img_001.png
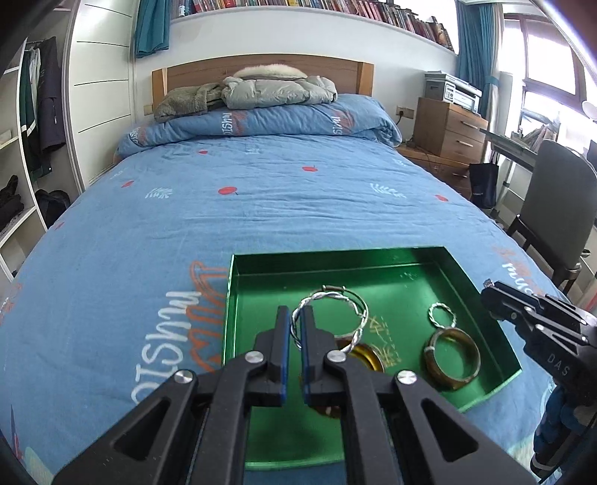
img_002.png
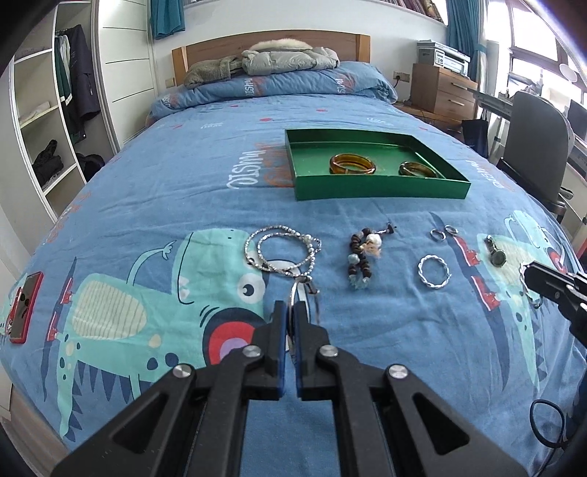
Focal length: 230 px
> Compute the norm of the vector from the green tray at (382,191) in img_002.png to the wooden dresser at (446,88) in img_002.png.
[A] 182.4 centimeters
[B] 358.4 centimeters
[A]
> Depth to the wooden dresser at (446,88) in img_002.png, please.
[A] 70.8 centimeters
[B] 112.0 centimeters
[B]
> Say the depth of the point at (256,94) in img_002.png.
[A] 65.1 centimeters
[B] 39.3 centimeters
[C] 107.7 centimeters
[C]
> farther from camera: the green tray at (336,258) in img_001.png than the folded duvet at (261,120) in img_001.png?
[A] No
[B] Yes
[A]
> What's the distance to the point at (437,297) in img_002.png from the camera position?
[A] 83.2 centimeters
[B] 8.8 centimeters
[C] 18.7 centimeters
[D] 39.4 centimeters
[C]
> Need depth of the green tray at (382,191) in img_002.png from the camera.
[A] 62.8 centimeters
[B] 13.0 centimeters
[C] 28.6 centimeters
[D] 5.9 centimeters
[C]
